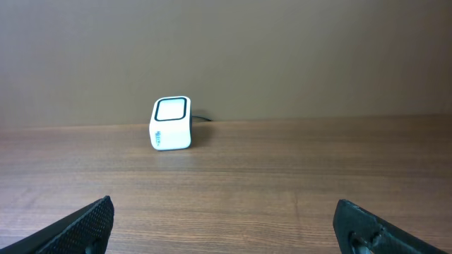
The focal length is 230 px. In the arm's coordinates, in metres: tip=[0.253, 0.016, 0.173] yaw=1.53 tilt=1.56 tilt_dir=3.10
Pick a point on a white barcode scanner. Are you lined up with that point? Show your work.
White barcode scanner: at (170, 124)
Spot straight below the gripper: below the picture
Gap right in the picture ≈ -0.128 m
Gap up in the picture ≈ 0.385 m
Picture right, in the arm's axes = (cos(yaw), sin(yaw)) = (cos(1.53), sin(1.53)) = (0.041, 0.999)
Picture up, in the arm's axes = (-sin(yaw), cos(yaw)) = (-0.999, 0.041)
Move = gap right × picture right + gap up × picture up = -0.128 × (0.041, 0.999) + 0.385 × (-0.999, 0.041) = (-0.390, -0.112) m
Target = tip + move = (0.253, 0.016) + (-0.390, -0.112) = (-0.137, -0.096) m
Distance to move = √((-0.390)² + (-0.112)²) = 0.406 m
Lined up (within 0.02 m)? 0.406 ≥ 0.02, so no
